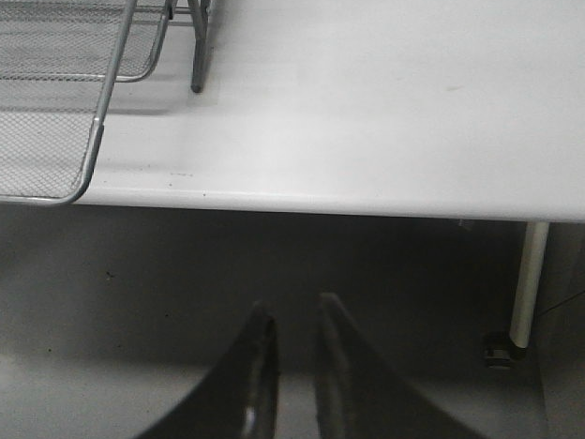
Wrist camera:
Q1. What's the camera's distance to point 289,173? Give it in m. Roughly is fine. Just the number.
A1. 0.40

Q2. Roughly how far is point 467,308 from point 573,350 in the actual scene? Give it in m. Roughly is fine. Just the number.
A2. 0.25

Q3. Less than 0.3 m from the camera: is that where point 573,350 is? (yes/no)
A3. No.

Q4. i need the depth for point 101,110
Give it in m. Roughly is fine. Just the number.
A4. 0.28

